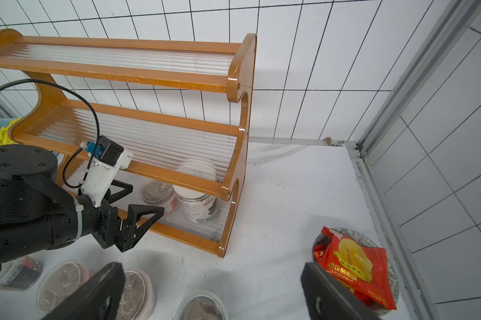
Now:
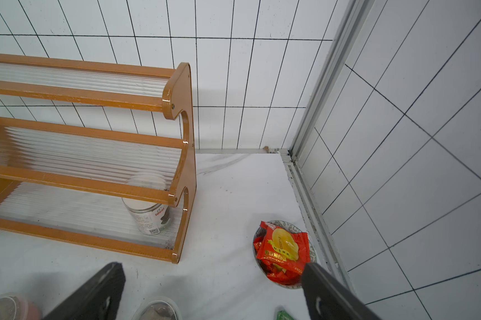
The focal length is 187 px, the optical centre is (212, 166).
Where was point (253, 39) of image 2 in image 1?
[332, 3]
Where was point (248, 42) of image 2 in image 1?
[324, 8]
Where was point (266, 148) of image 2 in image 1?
[327, 139]
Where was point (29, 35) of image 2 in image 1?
[93, 18]
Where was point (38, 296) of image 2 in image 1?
[96, 266]
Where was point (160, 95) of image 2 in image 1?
[224, 73]
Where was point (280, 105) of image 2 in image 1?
[354, 88]
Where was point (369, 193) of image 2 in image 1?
out of view
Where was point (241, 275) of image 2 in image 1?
[293, 282]
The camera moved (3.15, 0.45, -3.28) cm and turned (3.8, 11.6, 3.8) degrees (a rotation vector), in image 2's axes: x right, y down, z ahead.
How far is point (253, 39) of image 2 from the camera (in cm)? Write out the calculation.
Same point in image 1: (332, 3)
Lens distortion: small, but non-square pixels can throw off triangulation
Estimated depth ~ 42.1 cm
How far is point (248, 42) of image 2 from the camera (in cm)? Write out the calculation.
Same point in image 1: (324, 8)
Lens distortion: small, but non-square pixels can throw off triangulation
Estimated depth ~ 42.4 cm
